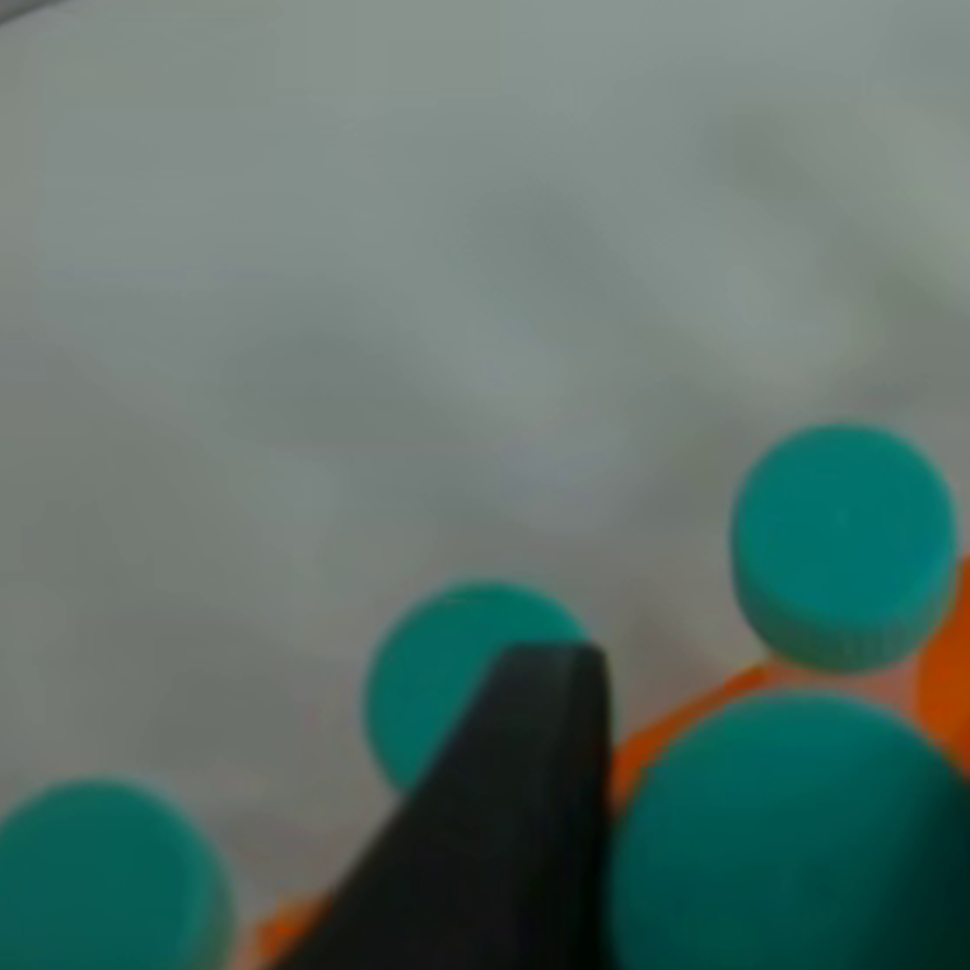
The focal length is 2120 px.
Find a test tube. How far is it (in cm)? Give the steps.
Pixel: (845, 527)
Opposite edges: (734, 536), (953, 586)
Size in pixels = √((953 - 734)² + (586 - 536)²) = 225 px
Physical size ≈ 2.0 cm
Distance from the camera = focal length × physical size / size in pixels = 2120 × 2.0 / 225 = 18.8 cm
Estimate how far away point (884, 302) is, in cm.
34.9
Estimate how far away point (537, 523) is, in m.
0.328
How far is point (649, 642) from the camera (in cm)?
31.8
